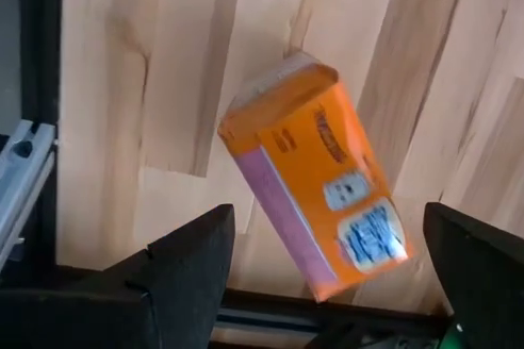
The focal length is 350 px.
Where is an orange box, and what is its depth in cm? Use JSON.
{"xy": [316, 173], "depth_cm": 10.6}
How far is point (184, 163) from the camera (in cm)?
23.5
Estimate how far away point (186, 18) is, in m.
0.205
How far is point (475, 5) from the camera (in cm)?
21.6
